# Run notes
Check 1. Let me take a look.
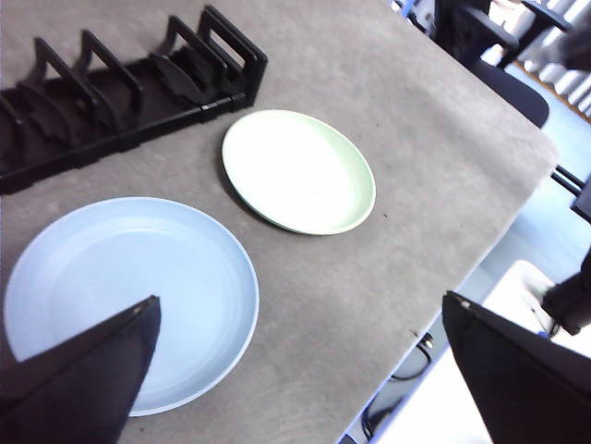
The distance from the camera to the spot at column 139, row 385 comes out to 117 mm.
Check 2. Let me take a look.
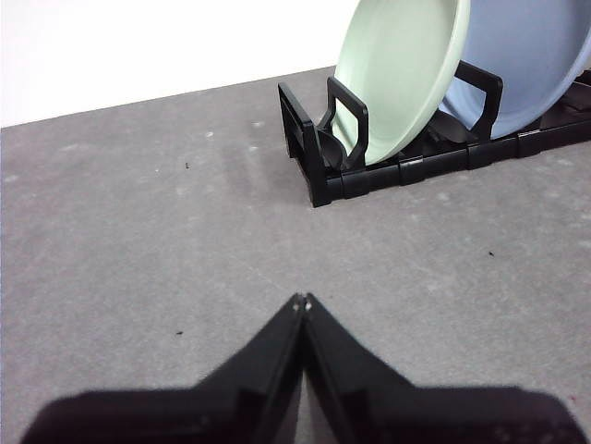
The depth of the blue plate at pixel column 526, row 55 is 378 mm.
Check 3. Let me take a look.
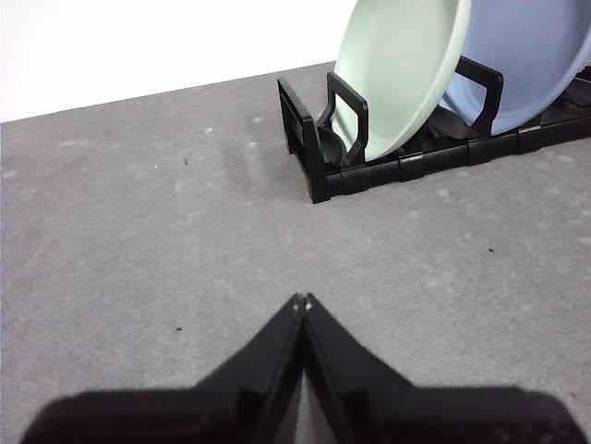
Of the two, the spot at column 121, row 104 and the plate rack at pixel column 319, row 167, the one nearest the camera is the plate rack at pixel column 319, row 167.
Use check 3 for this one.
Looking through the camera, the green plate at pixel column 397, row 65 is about 382 mm away.
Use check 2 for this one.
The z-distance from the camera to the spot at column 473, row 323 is 245 mm.
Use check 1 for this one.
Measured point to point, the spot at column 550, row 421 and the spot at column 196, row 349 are 319 mm apart.
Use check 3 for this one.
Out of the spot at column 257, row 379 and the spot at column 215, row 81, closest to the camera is the spot at column 257, row 379.
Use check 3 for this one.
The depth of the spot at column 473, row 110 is 405 mm.
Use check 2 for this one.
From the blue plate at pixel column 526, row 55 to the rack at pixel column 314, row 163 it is 217 mm.
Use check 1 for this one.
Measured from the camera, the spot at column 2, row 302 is 338 mm away.
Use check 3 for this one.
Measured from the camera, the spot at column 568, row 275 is 263 mm away.
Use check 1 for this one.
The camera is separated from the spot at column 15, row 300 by 322 mm.
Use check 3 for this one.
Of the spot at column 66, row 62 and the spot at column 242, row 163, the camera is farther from the spot at column 66, row 62.
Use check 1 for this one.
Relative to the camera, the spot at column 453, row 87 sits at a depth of 831 mm.
